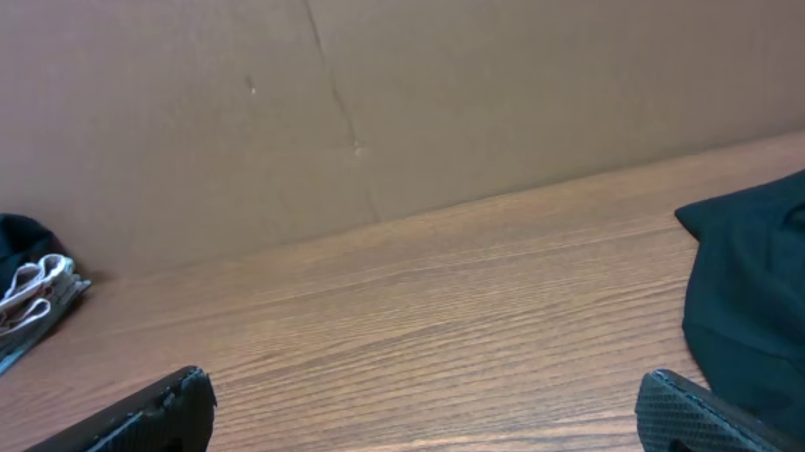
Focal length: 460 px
What's the lateral misalignment of the garment at (781, 290) relative to the jaws, in inches? Answer in JSON. Count left as positive. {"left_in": -9.9}
Along the viewing direction, how far away is the garment at (781, 290), in inches? Answer in JSON. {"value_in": 12.5}
